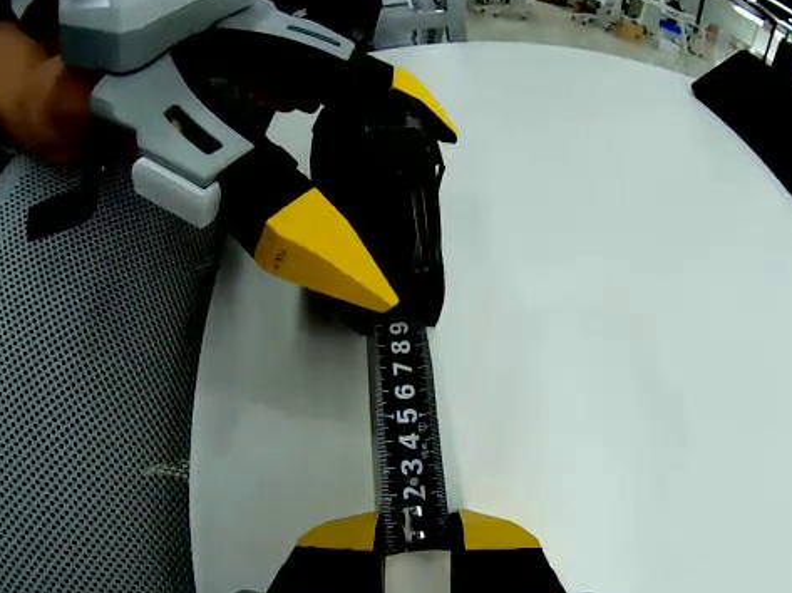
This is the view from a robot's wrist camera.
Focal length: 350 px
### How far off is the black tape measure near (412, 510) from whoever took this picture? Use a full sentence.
Seen from the camera, the black tape measure near (412, 510) lies at a depth of 10.9 cm.

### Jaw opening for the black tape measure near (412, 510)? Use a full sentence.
The span of the black tape measure near (412, 510) from edge to edge is 2.3 cm.

